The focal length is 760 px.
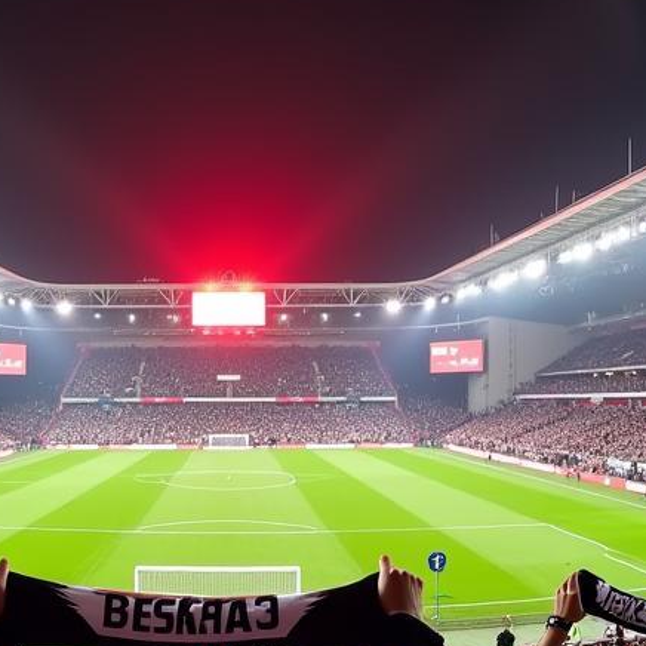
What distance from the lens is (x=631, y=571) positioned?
24.2m

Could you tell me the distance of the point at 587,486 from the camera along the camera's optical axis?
1736 inches

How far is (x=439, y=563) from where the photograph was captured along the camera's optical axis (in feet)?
54.4

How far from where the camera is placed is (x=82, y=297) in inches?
2956

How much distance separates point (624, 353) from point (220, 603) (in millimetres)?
72036

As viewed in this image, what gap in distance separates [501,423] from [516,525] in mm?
44855

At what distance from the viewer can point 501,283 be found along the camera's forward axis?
6537 centimetres

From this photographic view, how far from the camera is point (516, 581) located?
22662 mm

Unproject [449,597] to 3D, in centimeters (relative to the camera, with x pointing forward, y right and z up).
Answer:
(2085, 352, -776)

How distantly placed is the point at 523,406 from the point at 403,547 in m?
54.6

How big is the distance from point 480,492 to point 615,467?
10.8m

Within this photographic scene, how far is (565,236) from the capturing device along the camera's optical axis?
179 ft

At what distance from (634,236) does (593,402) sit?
2620 cm

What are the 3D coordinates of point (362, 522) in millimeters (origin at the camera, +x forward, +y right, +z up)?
(32459, 1663, -8775)

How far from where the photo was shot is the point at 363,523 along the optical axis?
105ft

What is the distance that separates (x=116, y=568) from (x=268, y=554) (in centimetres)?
554

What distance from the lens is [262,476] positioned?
48741 millimetres

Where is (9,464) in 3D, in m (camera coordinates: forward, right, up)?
(56.95, -24.84, -11.29)
